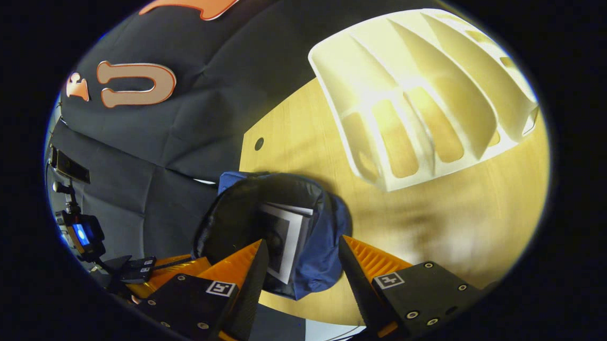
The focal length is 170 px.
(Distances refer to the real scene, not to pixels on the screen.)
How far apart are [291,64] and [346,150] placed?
40.9cm

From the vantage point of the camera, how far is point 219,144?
695 millimetres

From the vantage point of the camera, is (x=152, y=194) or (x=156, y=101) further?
(x=152, y=194)

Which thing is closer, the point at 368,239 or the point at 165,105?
the point at 368,239

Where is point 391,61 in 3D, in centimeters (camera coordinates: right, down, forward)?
(16.4, -22.1, 21.8)

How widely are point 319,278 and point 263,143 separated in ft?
1.63

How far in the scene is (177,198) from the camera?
0.67m

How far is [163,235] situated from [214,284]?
92.4 centimetres

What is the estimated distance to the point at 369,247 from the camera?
11.5 centimetres

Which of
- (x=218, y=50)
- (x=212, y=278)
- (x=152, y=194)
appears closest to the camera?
(x=212, y=278)

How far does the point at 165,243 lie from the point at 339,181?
94.0 centimetres

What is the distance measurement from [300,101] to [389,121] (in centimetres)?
32.4

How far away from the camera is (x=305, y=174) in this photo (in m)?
0.39

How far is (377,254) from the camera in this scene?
4.05 inches

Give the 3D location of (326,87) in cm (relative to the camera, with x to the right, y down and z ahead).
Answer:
(3.1, -12.0, 19.5)

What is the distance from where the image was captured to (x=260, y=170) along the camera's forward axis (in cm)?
54.2

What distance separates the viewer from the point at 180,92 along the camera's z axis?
38.0cm

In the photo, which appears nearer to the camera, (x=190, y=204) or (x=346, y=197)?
(x=346, y=197)

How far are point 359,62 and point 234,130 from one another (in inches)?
23.11

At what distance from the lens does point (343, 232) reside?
25.8cm

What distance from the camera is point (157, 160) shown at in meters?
0.57

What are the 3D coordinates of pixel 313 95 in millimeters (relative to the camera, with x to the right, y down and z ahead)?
(34, -256, 472)

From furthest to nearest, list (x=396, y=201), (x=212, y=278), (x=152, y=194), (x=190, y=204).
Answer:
(x=190, y=204), (x=152, y=194), (x=396, y=201), (x=212, y=278)
